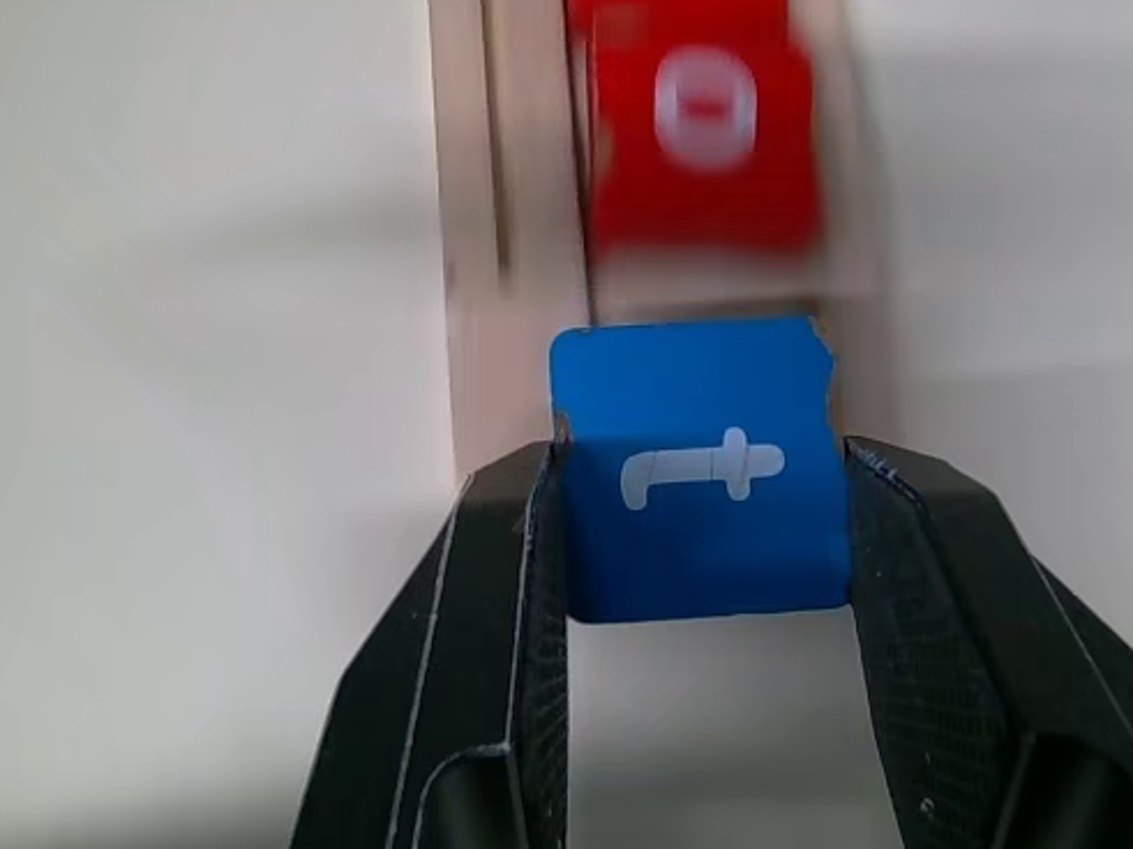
### If this photo were rotated 180 degrees, which would then sit nearer the top edge, the red block at [704, 123] or the blue block at [704, 474]? Format: JSON
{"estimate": "the blue block"}

### Measuring distance in pixels from the image's bottom edge, which of the blue block at [704, 474] or the red block at [704, 123] is farther? Format: JSON
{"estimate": "the red block"}

